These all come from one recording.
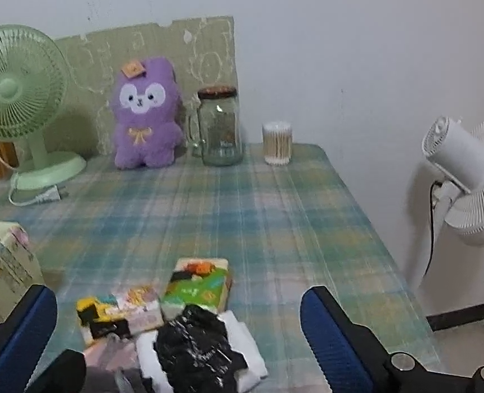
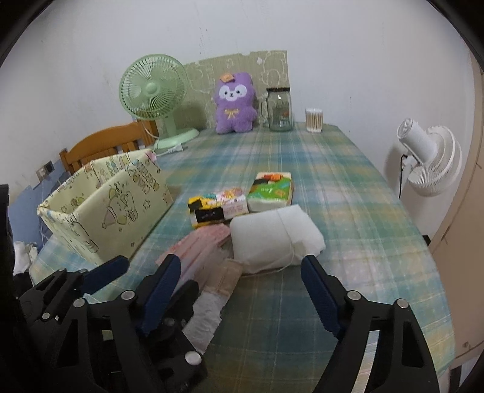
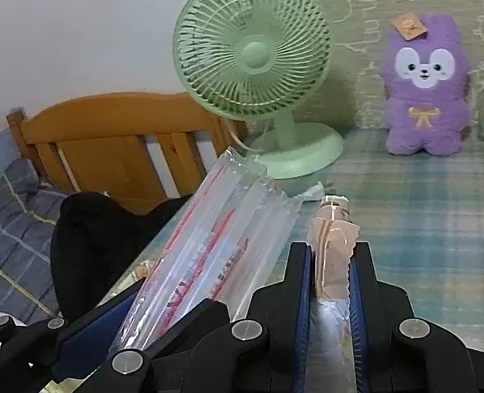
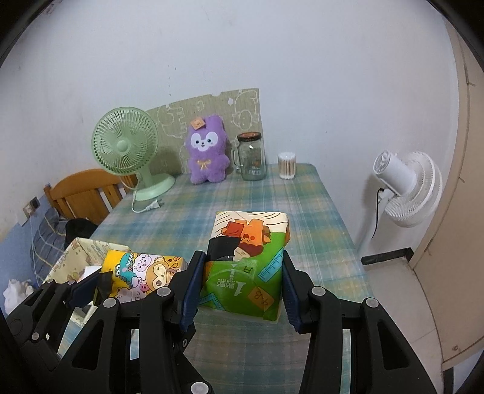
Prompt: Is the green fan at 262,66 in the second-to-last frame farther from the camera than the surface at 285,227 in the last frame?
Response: Yes

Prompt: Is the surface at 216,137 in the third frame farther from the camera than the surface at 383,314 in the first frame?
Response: Yes

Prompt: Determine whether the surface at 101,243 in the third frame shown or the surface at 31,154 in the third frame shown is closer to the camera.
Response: The surface at 101,243 in the third frame shown

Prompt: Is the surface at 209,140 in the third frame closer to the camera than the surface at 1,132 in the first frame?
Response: No

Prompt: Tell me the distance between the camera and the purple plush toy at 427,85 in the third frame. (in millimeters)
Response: Approx. 488 mm

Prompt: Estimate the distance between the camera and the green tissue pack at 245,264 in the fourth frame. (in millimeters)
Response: Approx. 103 mm

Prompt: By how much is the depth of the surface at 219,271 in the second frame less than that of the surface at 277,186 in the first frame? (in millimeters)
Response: 402 mm

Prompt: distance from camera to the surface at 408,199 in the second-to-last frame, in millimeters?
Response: Approx. 467 mm

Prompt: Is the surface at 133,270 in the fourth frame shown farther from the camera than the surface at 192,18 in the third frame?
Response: No

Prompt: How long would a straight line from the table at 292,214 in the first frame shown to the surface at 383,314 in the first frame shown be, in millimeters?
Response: Approx. 204 mm

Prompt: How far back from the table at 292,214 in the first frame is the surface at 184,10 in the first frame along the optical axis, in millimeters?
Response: Approx. 148 mm

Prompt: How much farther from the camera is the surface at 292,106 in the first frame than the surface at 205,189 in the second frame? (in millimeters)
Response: 405 mm

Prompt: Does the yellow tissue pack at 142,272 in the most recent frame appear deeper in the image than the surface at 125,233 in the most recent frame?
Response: No

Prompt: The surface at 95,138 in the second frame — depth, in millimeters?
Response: Approx. 739 mm

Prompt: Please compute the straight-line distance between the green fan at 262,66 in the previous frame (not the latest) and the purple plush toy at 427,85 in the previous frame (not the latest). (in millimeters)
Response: Approx. 242 mm

